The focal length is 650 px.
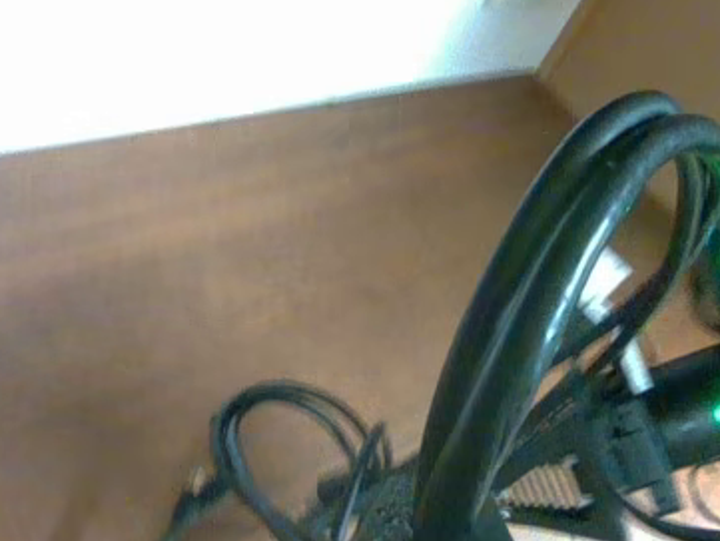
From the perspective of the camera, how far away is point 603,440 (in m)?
0.296

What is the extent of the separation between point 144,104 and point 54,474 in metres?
0.358

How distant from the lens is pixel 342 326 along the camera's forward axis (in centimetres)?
61.2

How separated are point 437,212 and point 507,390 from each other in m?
0.700

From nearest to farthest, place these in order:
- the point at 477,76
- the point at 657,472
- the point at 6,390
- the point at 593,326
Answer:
the point at 657,472 → the point at 593,326 → the point at 6,390 → the point at 477,76

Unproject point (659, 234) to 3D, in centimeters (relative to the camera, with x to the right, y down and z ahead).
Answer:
(43.8, -5.3, 90.2)

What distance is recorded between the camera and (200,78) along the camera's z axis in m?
0.676

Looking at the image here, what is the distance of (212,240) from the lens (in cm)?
62.4

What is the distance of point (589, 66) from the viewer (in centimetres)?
101.3

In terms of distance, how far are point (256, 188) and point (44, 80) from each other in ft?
0.663

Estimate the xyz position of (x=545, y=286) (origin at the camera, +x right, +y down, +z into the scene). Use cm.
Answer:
(2.1, 0.2, 7.0)

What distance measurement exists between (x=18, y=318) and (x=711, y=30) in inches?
35.13

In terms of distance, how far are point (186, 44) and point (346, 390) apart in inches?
13.88

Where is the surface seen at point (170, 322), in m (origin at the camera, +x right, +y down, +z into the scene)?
(-0.153, 0.043, 0.557)

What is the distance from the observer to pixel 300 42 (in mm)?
714

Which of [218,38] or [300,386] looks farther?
[218,38]

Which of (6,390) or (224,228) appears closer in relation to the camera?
(6,390)

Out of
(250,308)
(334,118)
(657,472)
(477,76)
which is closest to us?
(657,472)

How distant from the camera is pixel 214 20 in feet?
2.065

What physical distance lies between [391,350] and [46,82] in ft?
1.225

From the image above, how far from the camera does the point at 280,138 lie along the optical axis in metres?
0.744

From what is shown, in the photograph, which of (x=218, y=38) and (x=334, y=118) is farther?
(x=334, y=118)

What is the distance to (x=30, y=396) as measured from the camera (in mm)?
485
